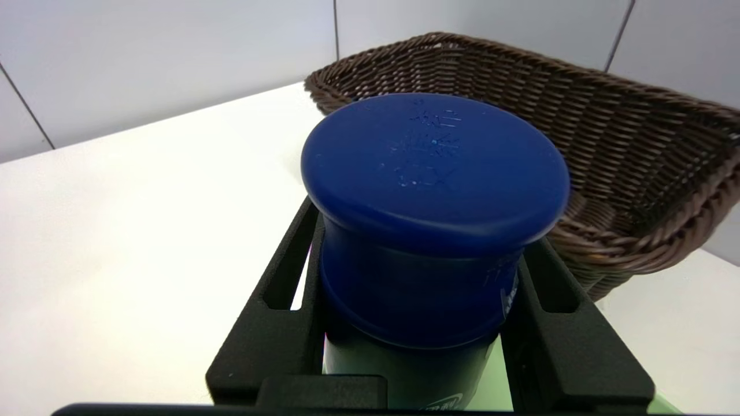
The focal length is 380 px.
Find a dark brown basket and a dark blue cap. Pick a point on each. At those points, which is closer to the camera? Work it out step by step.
Dark brown basket: at (646, 140), depth ≈ 29.2 cm
Dark blue cap: at (435, 175), depth ≈ 7.4 cm
Compare the depths: 7.4 < 29.2
Closer to the camera: dark blue cap
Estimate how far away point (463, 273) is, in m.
0.072
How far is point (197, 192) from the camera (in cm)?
36.5
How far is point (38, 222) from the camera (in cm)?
33.2
